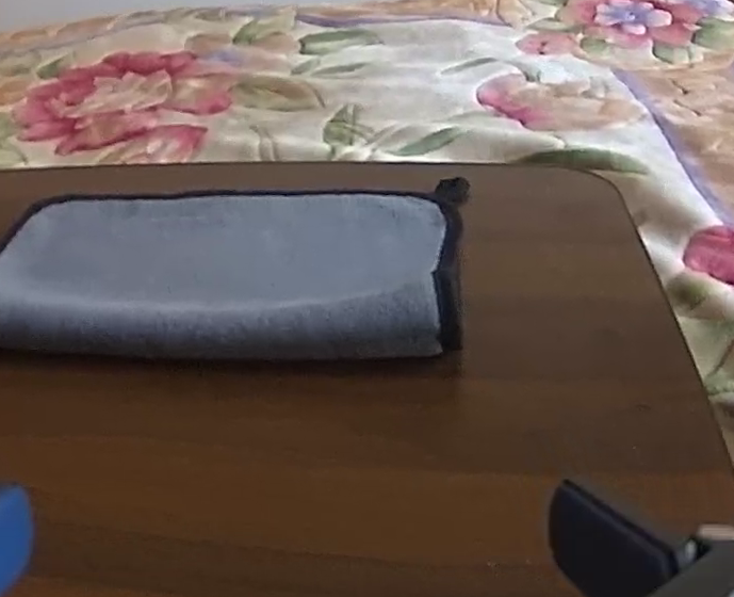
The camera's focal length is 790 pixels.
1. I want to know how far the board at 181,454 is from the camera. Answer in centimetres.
33.8 cm
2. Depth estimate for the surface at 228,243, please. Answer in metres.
0.475 m
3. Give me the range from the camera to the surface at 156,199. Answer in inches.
20.7 in
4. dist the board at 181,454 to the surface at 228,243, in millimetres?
172 mm
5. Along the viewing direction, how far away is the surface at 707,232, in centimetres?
50.3 cm
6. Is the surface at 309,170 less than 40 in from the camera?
yes
